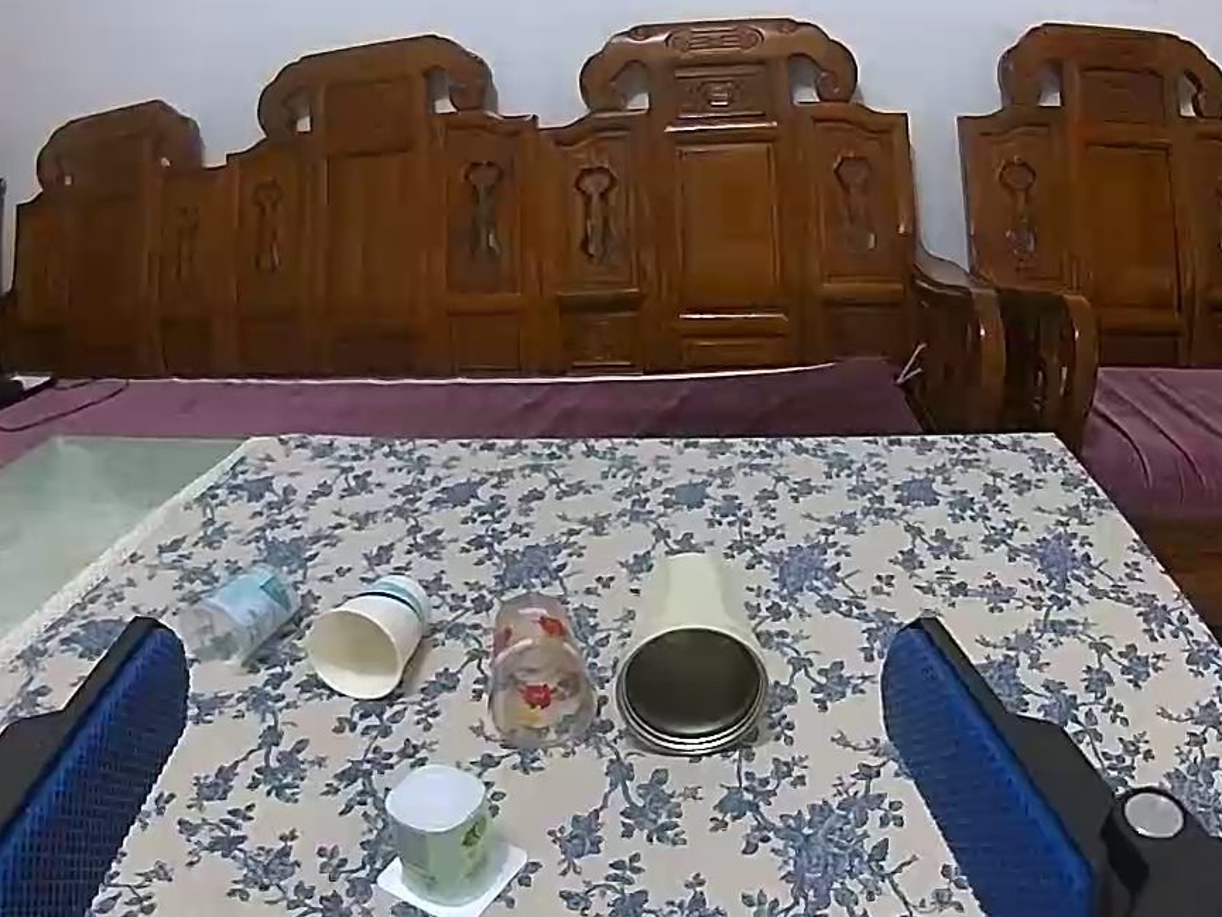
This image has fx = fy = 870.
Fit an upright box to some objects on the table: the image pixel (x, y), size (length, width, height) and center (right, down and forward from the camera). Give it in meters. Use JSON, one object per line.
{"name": "white paper cup", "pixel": [444, 835], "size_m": [0.048, 0.039, 0.061], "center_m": [-0.079, 0.200, 0.411]}

